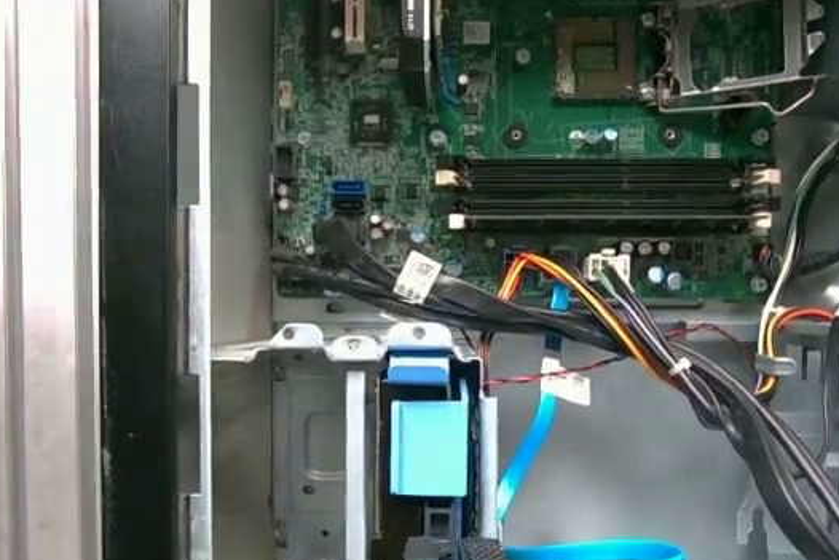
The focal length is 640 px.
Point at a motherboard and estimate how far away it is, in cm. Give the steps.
Position in the image: (493, 96)
Edges: (276, 108), (773, 119)
Span in the image = sqrt((773 - 276)^2 + (119 - 108)^2) = 497 px
Real span: about 24.3 cm
Depth = focal length * real span / span in the image = 640 * 24.3 / 497 = 31.3 cm
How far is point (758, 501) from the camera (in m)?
0.266
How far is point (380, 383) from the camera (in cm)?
17.9
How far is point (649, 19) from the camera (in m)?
0.304
